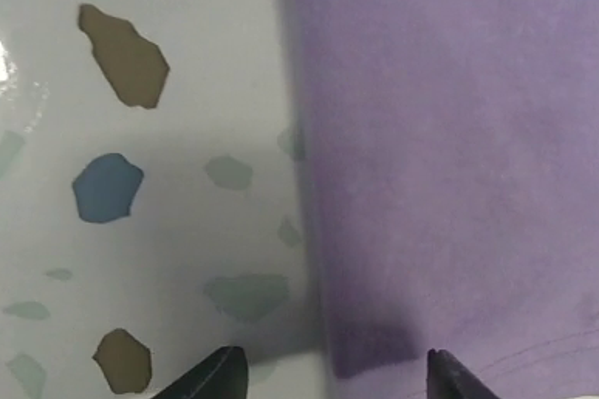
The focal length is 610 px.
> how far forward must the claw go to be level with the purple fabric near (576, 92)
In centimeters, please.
4.0cm
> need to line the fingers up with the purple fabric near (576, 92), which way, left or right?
Right
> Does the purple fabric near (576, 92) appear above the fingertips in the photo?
Yes
